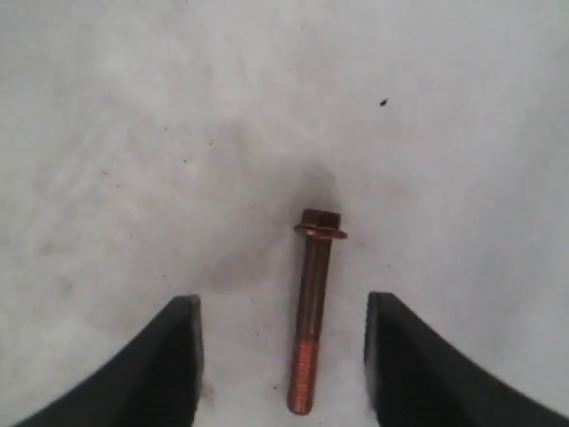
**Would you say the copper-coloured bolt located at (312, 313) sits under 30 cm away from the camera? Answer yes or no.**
yes

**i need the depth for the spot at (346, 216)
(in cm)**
20 cm from the camera.

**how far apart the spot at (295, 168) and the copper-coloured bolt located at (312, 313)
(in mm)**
Estimated: 57 mm.

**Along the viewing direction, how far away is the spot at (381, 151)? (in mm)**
That's 202 mm.

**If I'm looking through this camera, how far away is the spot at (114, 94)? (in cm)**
About 18 cm.

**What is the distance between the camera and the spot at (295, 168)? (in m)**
The depth is 0.19 m.

